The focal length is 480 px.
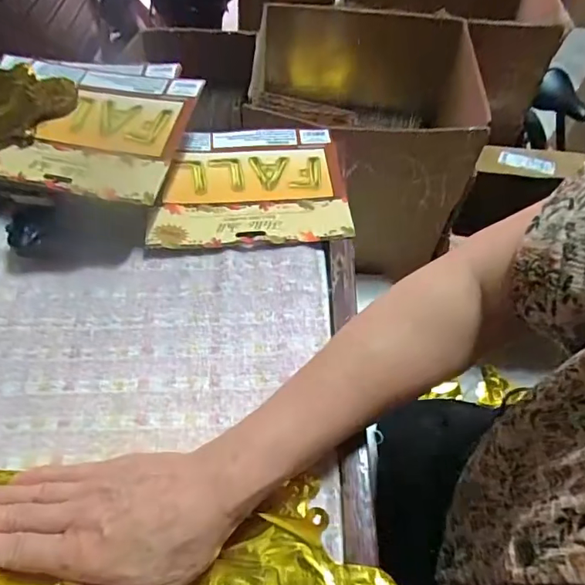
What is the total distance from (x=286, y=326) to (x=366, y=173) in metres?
0.61

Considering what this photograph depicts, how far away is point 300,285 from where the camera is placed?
43.0 cm

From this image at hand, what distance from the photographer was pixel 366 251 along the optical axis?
114.7cm

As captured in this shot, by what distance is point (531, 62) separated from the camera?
4.042ft

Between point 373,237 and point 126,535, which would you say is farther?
point 373,237

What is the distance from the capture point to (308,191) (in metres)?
0.49

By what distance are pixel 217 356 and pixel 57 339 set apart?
0.13 metres

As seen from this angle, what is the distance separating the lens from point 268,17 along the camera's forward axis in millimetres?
1164

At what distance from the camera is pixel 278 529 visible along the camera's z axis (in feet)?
1.01

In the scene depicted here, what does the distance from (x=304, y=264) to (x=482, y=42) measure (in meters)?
1.02

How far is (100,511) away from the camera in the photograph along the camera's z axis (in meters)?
0.28

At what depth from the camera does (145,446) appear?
1.139 feet

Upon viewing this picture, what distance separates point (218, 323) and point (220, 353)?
0.03 metres

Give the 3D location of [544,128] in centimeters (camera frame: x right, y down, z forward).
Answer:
(90.1, -58.6, 179.2)

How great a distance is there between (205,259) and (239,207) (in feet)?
0.22

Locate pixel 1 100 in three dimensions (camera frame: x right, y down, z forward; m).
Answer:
(-0.285, -0.187, 0.468)

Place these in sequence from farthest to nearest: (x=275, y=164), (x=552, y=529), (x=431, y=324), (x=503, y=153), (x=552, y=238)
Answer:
(x=503, y=153) → (x=275, y=164) → (x=431, y=324) → (x=552, y=238) → (x=552, y=529)

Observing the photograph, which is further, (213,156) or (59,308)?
(213,156)

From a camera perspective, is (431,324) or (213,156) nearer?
(431,324)

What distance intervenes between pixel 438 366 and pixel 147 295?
0.824 ft

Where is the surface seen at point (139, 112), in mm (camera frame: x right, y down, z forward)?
(-151, -177, 475)

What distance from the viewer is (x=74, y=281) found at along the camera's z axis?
0.42m

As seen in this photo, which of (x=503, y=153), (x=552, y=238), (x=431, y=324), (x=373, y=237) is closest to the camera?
(x=552, y=238)
